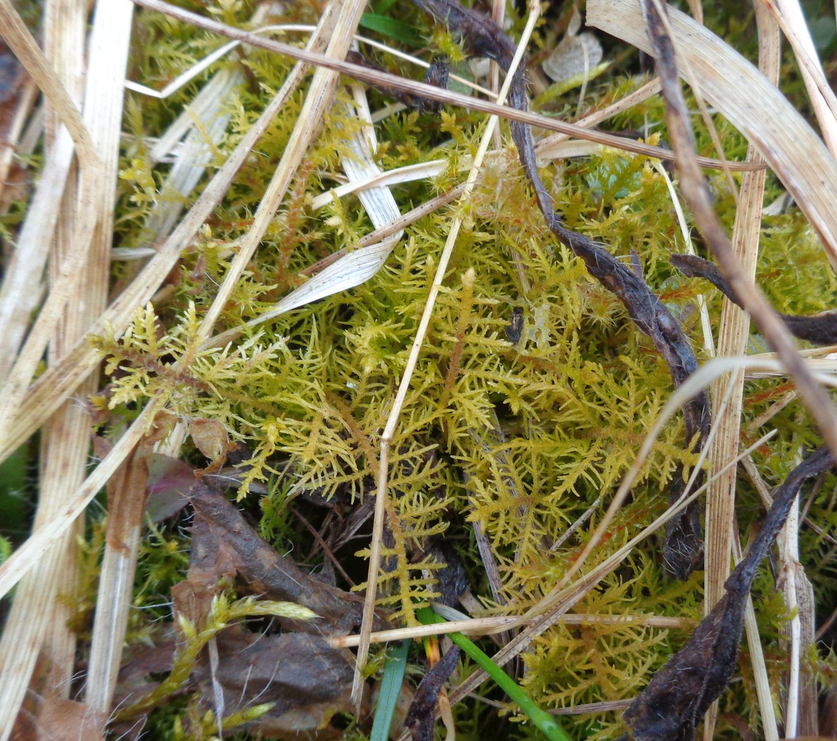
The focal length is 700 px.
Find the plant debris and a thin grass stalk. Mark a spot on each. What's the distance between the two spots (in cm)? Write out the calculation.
Plant debris: pixel (254, 569), depth ≈ 6.8 cm
Thin grass stalk: pixel (506, 619), depth ≈ 6.7 cm
Gap across the image ≈ 2.5 cm
Depth gap = 6.8 - 6.7 = 0.1 cm
Distance = √(gap across the image² + depth gap²) = √(2.5² + 0.1²) = 2.5 cm
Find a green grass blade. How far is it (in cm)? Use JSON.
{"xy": [391, 29], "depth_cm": 7.6}
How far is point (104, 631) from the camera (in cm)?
6.7
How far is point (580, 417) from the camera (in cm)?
6.8
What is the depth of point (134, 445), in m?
0.07
